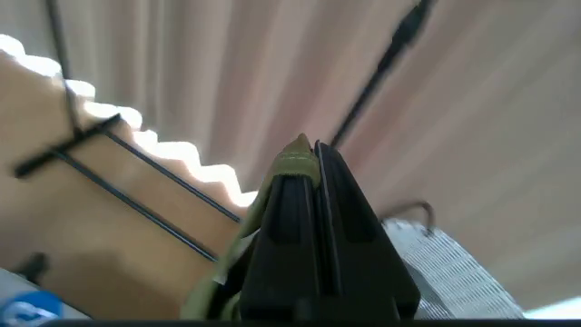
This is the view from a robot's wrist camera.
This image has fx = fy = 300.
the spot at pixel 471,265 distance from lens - 63.1 cm
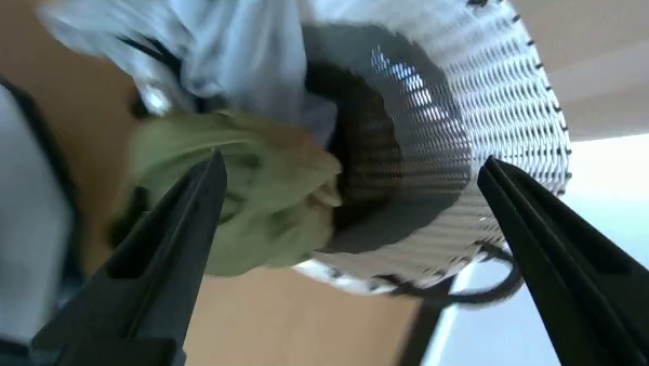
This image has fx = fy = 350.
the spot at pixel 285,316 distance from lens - 72.1 cm
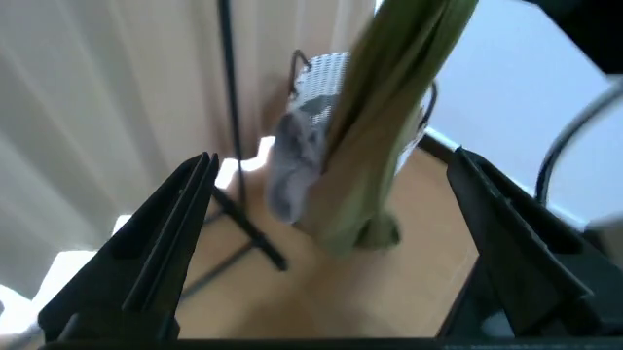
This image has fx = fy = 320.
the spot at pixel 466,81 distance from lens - 116.8 cm
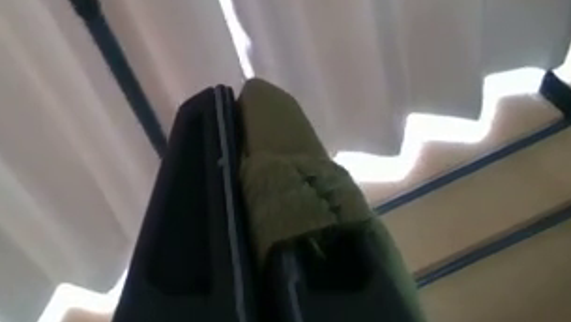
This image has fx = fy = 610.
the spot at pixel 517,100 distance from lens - 132.1 cm
